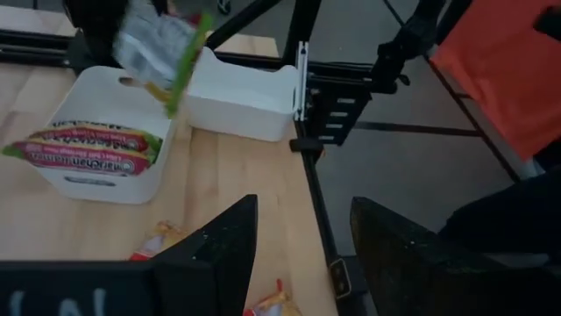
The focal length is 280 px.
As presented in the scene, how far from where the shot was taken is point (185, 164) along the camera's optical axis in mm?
463

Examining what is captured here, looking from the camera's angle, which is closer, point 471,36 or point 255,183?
point 255,183

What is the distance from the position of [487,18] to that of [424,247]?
3.007 metres

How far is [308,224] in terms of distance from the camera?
17.59 inches

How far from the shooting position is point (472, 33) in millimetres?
2415

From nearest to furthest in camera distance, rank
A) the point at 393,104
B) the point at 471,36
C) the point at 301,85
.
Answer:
the point at 301,85 → the point at 393,104 → the point at 471,36

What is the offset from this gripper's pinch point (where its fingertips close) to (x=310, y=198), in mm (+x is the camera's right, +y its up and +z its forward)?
(37, -45, 366)

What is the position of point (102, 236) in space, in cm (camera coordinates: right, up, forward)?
(-23.7, -10.0, 37.1)

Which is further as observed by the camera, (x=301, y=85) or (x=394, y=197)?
(x=394, y=197)

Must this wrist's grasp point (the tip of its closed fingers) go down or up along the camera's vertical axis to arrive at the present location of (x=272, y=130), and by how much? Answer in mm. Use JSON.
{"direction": "up", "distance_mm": 73}

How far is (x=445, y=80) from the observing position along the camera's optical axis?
8.359 ft

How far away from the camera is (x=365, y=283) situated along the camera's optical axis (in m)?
0.353

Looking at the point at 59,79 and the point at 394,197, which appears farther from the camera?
the point at 394,197

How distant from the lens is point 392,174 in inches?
66.38

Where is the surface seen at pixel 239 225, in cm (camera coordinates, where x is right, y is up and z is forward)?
(-1.2, -1.8, 7.8)

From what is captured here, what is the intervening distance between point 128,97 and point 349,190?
125.2cm

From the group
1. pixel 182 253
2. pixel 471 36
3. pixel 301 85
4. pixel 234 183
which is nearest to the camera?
pixel 182 253

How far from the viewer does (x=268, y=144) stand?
52.8 centimetres

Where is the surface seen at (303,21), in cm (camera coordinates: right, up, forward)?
(4.0, 26.4, 53.7)

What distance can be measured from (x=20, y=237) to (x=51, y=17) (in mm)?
507

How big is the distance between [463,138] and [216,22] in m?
2.167

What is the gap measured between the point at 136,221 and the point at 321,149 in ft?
1.085

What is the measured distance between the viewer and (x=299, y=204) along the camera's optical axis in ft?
1.527

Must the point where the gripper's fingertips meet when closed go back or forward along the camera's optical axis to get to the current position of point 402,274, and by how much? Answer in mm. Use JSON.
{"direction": "back", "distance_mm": 40}

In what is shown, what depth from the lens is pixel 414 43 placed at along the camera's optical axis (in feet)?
1.902

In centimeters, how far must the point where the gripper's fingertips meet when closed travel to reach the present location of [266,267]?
31.4

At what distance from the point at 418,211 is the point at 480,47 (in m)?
1.735
